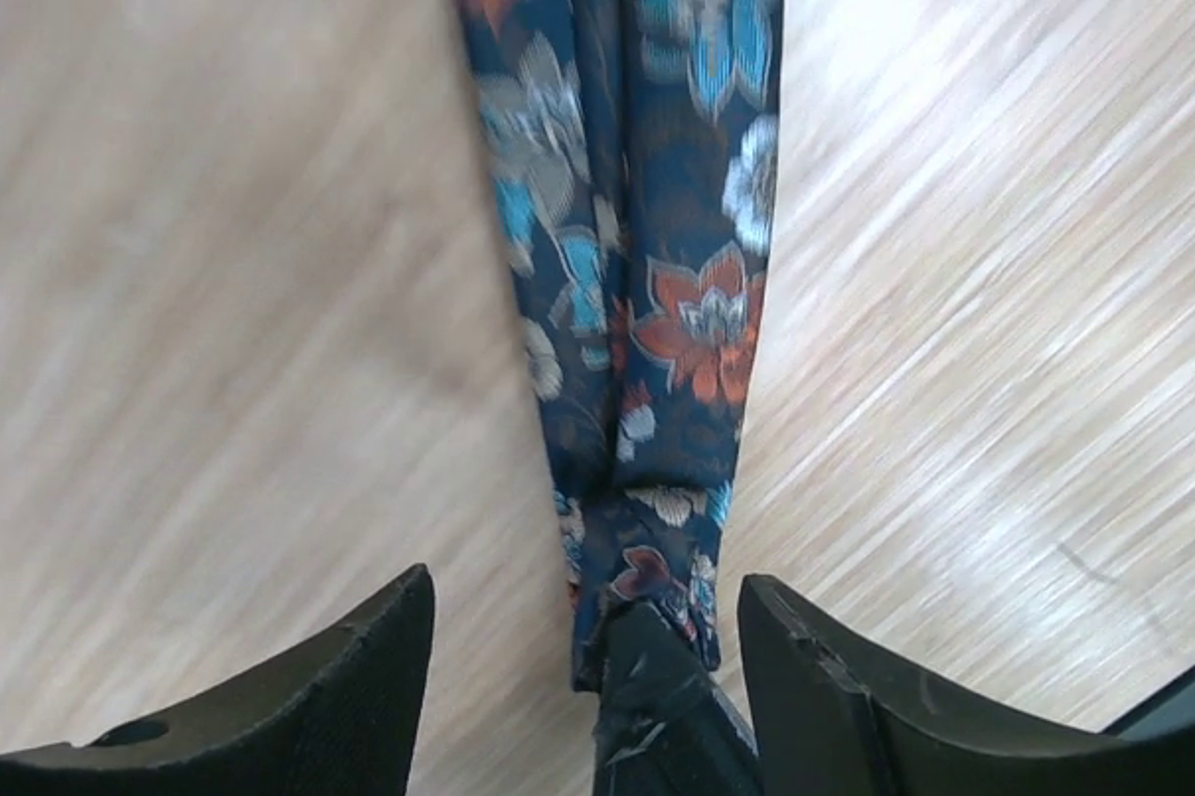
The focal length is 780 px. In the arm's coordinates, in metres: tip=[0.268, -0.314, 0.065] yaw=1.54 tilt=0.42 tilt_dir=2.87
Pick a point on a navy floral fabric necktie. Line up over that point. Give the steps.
Navy floral fabric necktie: pixel (627, 107)
Spot straight below the gripper: (572, 469)
Offset right in the picture ≈ 0.012 m
Offset up in the picture ≈ 0.080 m
Picture right, in the arm's axes = (cos(yaw), sin(yaw)) = (cos(1.54), sin(1.54)) = (0.031, 1.000)
Picture up, in the arm's axes = (-sin(yaw), cos(yaw)) = (-1.000, 0.031)
Move = offset right × picture right + offset up × picture up = 0.012 × (0.031, 1.000) + 0.080 × (-1.000, 0.031) = (-0.080, 0.014) m
Target = tip + move = (0.268, -0.314) + (-0.080, 0.014) = (0.188, -0.300) m
Length of the move = √((-0.080)² + 0.014²) = 0.081 m
Lined up before the move (within 0.02 m)? 0.081 ≥ 0.02, so no
